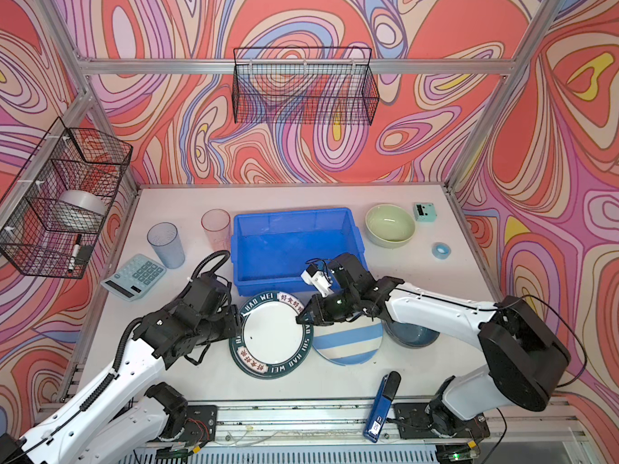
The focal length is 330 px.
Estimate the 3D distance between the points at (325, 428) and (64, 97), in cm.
104.7
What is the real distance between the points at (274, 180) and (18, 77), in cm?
79.4
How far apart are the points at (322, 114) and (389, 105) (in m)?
0.21
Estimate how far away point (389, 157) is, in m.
1.21
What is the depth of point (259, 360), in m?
0.78
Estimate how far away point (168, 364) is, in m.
0.53
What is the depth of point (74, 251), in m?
0.74
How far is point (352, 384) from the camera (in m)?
0.81
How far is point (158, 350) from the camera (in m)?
0.50
